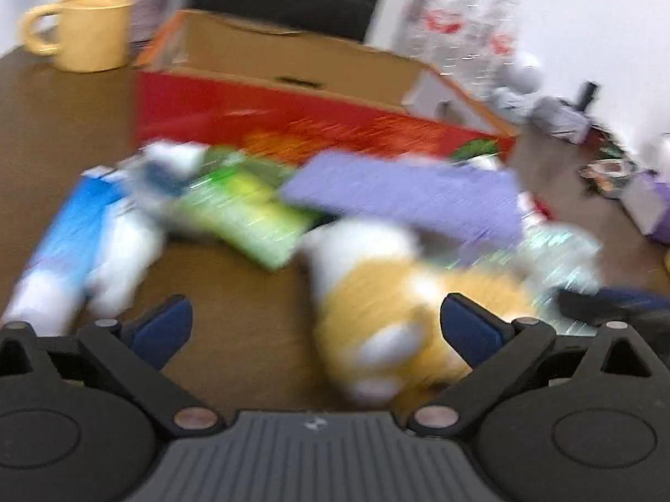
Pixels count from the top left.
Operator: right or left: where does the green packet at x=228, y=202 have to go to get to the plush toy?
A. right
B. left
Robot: A
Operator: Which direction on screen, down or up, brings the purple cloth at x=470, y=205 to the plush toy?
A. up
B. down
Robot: B
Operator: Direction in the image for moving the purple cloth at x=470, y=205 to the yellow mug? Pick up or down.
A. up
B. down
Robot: A
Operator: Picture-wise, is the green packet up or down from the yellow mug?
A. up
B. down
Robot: B
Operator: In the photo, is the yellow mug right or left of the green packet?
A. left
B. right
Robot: A
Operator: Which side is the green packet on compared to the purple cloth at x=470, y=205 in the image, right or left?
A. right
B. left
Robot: B
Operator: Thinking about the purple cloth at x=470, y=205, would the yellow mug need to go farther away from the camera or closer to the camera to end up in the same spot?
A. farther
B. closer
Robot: B
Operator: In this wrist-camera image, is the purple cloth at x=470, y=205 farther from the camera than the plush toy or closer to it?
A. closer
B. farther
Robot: B
